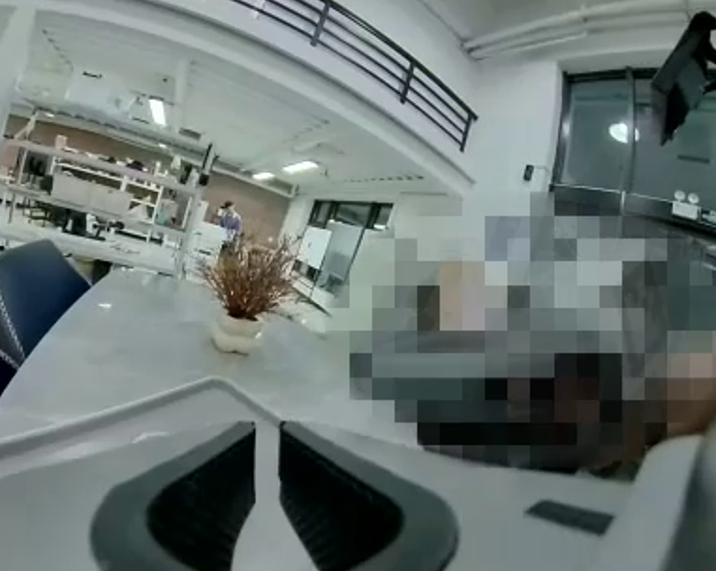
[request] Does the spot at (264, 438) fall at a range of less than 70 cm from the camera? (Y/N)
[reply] Y
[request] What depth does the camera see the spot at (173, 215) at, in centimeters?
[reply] about 235 cm
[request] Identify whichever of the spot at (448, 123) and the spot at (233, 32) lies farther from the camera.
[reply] the spot at (448, 123)
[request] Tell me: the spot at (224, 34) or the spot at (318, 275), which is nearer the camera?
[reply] the spot at (224, 34)
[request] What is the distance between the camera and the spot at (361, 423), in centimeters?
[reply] about 50 cm
